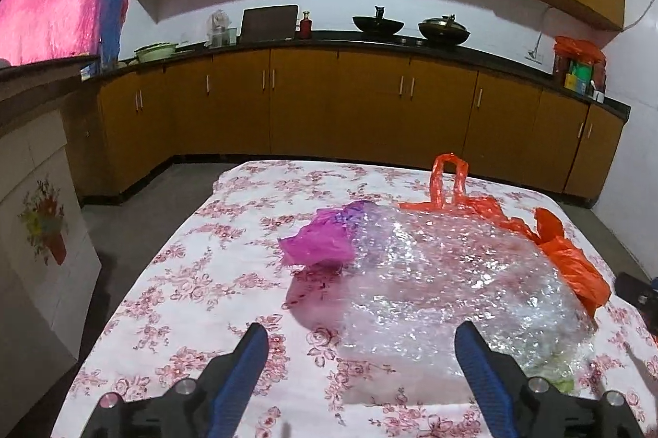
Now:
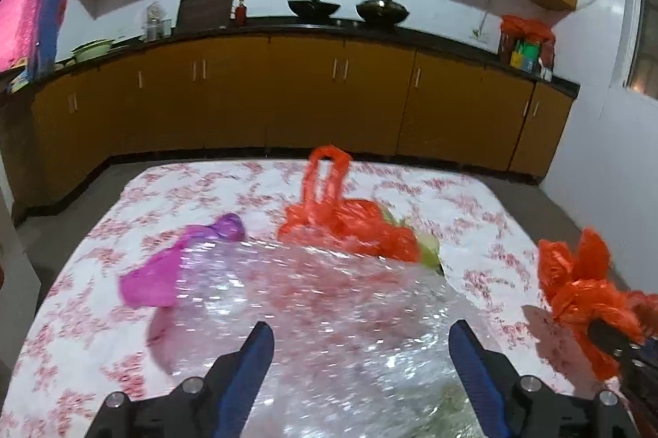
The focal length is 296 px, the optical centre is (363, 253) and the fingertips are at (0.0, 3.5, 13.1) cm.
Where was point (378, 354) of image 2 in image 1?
[515, 302]
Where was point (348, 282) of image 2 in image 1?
[495, 248]
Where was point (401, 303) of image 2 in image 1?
[528, 267]
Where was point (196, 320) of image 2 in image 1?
[369, 273]
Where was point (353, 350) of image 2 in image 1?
[499, 297]
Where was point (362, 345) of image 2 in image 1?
[505, 294]
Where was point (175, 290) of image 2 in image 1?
[347, 247]
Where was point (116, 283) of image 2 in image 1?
[240, 253]
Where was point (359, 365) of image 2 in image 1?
[504, 308]
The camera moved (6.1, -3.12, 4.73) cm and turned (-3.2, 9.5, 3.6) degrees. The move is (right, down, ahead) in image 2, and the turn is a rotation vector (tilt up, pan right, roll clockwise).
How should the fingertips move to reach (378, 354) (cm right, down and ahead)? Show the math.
Match in image 1: (515, 302)
Lens distortion: too large to triangulate
Depth ≈ 14.1 cm
Right of the camera ≈ 0.8 cm
Down from the camera ≈ 5.0 cm
From the fingertips = (right, down, depth) − fingertips = (0.8, 5.0, 14.1) − (0.0, 3.5, 13.1) = (0.8, 1.5, 1.0) cm
If I closed now, would that point be between the fingertips? maybe
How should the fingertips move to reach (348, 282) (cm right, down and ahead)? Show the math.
Match in image 1: (495, 248)
Lens distortion: too large to triangulate
Depth ≈ 15.2 cm
Right of the camera = (x − centre x) × depth / focal length = (348 − 363) × 15.2 / 296 = -0.8 cm
Down from the camera = (y − centre y) × depth / focal length = (282 − 253) × 15.2 / 296 = 1.5 cm
From the fingertips = (right, down, depth) − fingertips = (-0.8, 1.5, 15.2) − (0.0, 3.5, 13.1) = (-0.8, -2.0, 2.1) cm
If I closed now, would that point be between the fingertips? no
